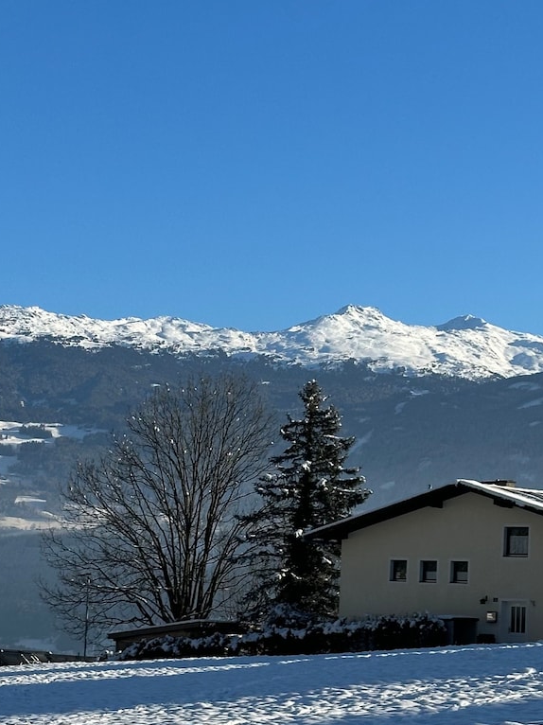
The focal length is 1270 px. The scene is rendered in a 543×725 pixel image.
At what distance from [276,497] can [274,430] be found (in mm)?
4094

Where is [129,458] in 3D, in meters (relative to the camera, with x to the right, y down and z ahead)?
(-5.56, 3.77, 49.41)

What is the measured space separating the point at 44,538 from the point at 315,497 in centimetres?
1118

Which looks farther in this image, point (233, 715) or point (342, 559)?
point (342, 559)

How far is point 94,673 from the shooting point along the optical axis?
28.9m

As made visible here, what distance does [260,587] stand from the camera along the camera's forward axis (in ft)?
163

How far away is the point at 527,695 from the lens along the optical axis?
57.2 feet

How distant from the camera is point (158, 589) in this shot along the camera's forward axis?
159 ft

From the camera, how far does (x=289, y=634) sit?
38.6 meters

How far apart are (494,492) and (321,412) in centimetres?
1213

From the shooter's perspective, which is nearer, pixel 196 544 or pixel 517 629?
pixel 517 629

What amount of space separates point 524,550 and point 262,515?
1253cm

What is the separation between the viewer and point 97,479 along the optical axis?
162 feet

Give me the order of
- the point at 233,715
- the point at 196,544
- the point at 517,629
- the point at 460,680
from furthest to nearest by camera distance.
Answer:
the point at 196,544 → the point at 517,629 → the point at 460,680 → the point at 233,715

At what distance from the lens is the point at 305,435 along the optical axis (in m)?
52.7

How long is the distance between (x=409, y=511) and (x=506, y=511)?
340 centimetres

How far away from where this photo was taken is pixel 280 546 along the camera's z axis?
50.7 metres

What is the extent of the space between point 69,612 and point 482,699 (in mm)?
34578

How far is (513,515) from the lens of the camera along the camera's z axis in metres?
42.4

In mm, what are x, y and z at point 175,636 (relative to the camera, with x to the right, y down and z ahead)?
(-3283, 9383, 42845)

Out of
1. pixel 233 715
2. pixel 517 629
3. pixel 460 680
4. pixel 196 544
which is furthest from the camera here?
pixel 196 544

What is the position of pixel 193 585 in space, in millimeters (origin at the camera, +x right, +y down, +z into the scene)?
(-2987, 8550, 48140)
